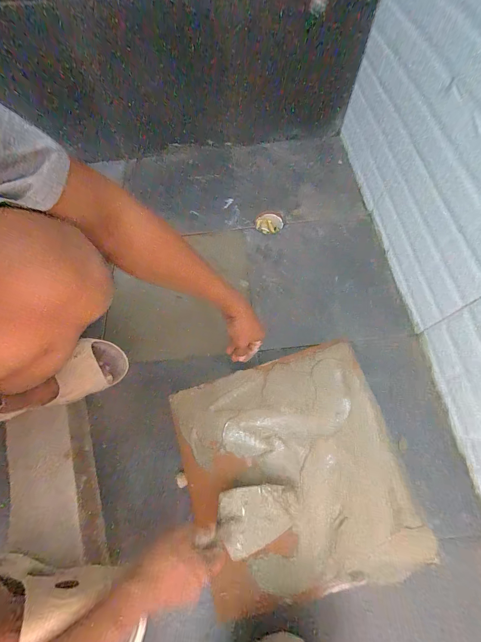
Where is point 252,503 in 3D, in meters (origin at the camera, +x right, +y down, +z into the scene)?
(0.020, 0.297, 0.425)

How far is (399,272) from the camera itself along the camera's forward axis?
26.76 inches

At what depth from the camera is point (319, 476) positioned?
463mm

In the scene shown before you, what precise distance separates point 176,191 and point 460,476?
849 millimetres

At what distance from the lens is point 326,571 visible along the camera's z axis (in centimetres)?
43.0

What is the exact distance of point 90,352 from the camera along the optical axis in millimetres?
496

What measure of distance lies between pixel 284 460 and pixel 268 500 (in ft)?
0.236

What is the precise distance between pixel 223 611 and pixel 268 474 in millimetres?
224

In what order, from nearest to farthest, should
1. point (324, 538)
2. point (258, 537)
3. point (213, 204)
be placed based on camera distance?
point (258, 537) < point (324, 538) < point (213, 204)

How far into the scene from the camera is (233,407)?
0.514 m

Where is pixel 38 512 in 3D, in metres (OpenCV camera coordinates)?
(-0.327, 0.310, 0.421)

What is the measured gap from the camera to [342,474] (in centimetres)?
46.1

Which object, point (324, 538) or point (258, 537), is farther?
point (324, 538)

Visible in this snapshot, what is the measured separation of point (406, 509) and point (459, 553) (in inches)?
7.45

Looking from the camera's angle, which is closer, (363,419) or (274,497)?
(274,497)

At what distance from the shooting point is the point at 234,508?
1.385 ft

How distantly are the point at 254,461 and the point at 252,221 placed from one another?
63.5 centimetres

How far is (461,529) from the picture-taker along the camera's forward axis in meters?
0.489

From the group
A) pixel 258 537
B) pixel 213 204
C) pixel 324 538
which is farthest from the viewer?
pixel 213 204

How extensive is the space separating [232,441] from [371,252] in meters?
0.612

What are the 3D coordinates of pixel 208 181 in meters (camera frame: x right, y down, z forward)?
(-0.080, -0.350, 0.652)

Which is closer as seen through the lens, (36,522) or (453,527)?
(36,522)

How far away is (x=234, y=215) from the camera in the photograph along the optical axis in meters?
0.772
